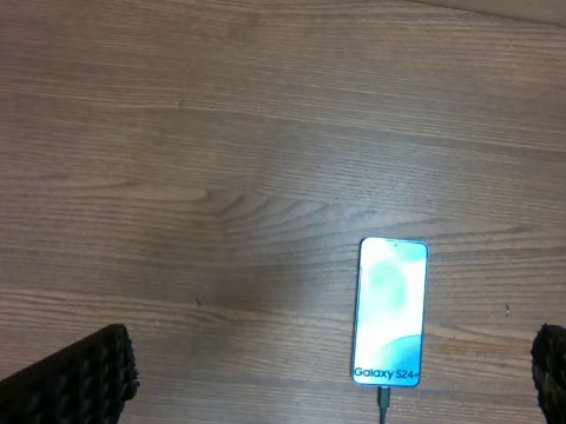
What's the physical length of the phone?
Approximately 159 mm
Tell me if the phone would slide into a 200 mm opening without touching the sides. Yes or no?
Yes
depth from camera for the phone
Approximately 415 mm
